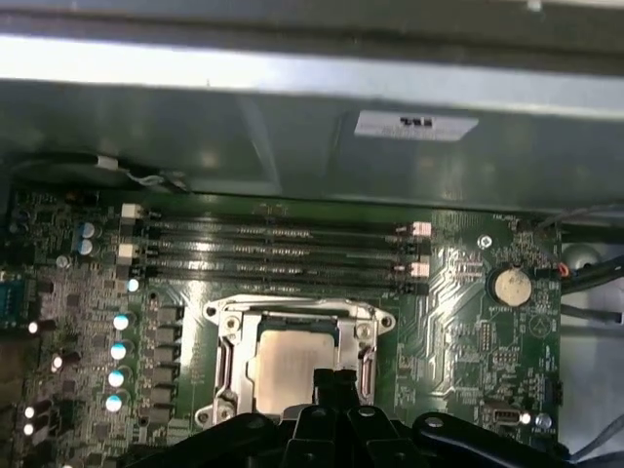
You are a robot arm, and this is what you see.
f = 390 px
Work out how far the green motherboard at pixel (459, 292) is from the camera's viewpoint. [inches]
About 8.3 inches.
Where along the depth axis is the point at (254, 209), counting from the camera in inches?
About 8.3 inches.
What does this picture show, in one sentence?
It shows a black gripper over the inside of an opened computer with its motherboard exposed.
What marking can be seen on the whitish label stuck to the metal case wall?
It has a small patch of dark print on it.
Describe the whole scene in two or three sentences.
A green circuit board sits inside a metal computer case, with a square processor in a metal socket frame and a row of long dark memory slots above it. A round battery and some dark cables are on the right, and small electronic parts crowd the left side. A black gripper reaches in from the bottom edge.
